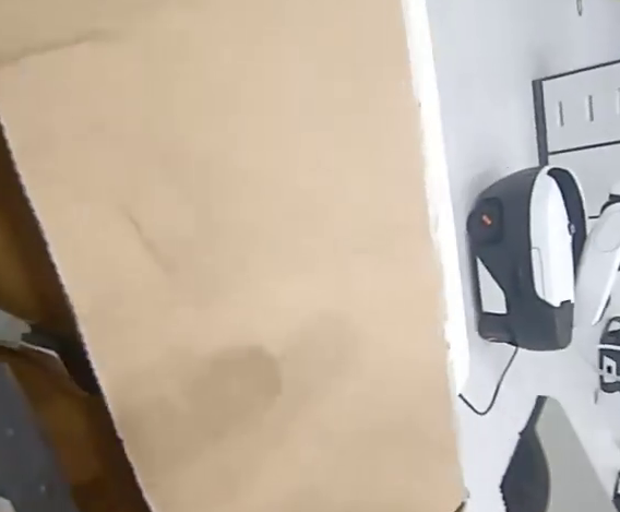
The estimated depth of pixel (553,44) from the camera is 3.0 m.
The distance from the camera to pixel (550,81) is 2.7 m.
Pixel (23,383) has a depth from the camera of 0.2 m.
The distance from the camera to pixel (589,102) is 2.6 m.
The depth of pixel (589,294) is 2.0 m.
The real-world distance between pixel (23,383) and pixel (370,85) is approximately 0.2 m.
